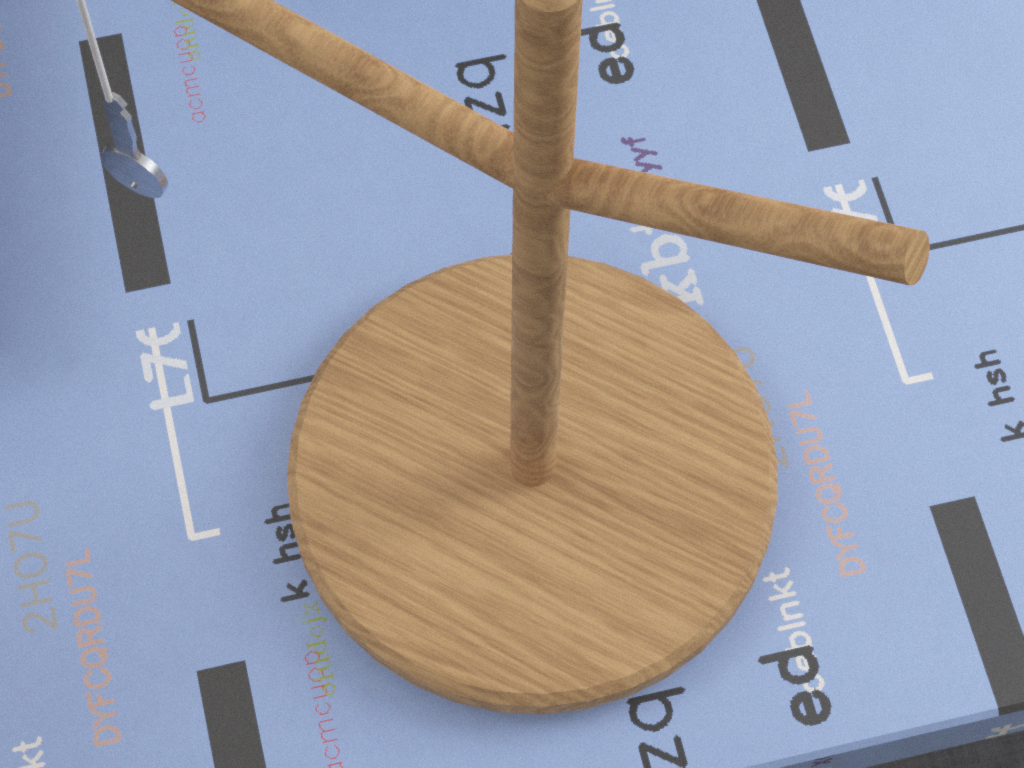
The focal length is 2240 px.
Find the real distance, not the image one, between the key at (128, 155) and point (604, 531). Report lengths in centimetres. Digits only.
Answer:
18.2
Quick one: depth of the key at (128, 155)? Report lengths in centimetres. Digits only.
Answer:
64.8
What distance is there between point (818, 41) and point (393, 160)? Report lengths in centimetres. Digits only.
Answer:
15.4
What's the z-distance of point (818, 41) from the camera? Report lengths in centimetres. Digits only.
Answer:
77.9
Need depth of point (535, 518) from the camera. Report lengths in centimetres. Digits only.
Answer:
68.8
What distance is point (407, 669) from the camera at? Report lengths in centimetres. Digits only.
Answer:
67.0
